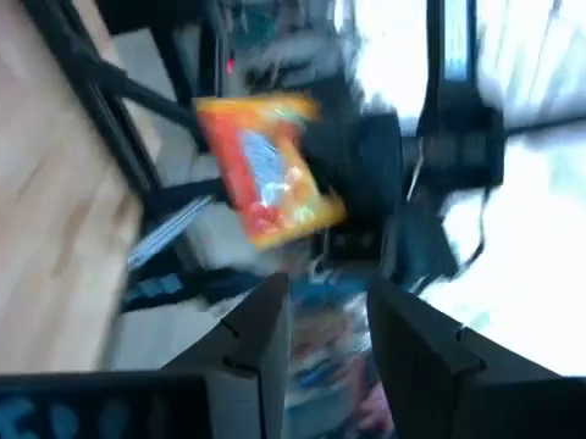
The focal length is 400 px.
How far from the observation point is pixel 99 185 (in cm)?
49.6

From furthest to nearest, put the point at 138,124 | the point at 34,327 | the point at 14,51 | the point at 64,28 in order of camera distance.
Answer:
the point at 138,124 → the point at 64,28 → the point at 14,51 → the point at 34,327

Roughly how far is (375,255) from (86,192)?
362 millimetres

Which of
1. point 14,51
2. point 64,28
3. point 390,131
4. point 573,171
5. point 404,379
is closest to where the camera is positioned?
point 404,379

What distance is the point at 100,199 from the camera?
492mm

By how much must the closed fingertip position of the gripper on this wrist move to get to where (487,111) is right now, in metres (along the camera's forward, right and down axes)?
(0.119, 0.102, -0.083)

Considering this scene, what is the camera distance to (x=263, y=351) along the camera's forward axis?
0.213 ft

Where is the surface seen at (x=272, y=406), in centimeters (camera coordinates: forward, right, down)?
(7.7, -0.4, 3.7)

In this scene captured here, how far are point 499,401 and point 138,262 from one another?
0.56 metres

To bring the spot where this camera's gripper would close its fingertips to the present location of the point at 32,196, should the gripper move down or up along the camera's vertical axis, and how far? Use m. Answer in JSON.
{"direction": "up", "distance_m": 0.041}

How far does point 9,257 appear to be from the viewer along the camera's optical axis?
13.06 inches

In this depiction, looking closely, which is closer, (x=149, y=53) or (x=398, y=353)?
(x=398, y=353)

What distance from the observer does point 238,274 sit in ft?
2.55

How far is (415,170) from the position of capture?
9.30 inches

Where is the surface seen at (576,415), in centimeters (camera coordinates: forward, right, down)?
(3.8, 2.8, 1.9)

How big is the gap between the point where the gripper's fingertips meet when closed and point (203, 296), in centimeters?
71.2

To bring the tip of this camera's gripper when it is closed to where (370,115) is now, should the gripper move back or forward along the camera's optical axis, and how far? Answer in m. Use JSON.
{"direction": "forward", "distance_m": 0.118}

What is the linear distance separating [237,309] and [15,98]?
1.350ft

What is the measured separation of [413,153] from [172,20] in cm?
73.4

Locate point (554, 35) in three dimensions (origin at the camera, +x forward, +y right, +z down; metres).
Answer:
(2.401, 1.614, -1.132)

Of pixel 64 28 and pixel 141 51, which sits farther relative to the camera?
pixel 141 51

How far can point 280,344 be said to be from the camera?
0.08 metres

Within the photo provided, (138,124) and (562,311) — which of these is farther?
(562,311)

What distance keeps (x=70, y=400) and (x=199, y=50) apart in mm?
923

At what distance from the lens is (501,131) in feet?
0.74

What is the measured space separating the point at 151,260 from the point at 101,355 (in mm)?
257

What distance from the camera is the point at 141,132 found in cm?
61.0
